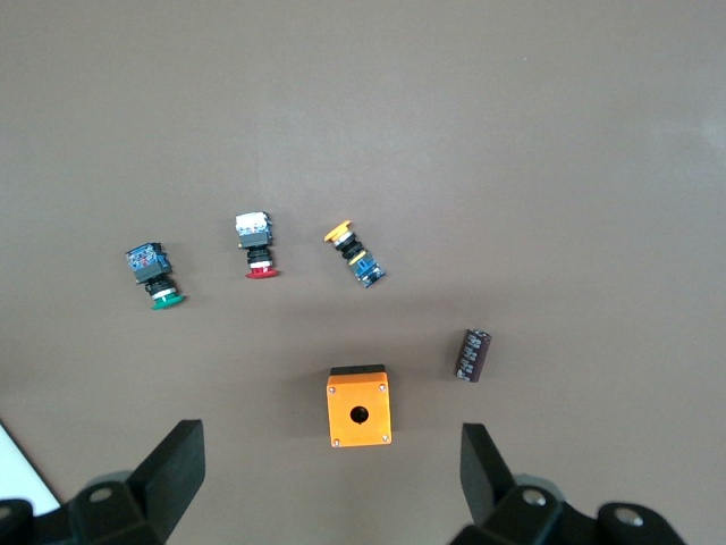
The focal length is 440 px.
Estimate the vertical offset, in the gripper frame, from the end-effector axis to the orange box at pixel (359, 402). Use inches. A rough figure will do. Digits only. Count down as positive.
5
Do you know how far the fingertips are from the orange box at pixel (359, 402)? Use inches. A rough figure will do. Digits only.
14
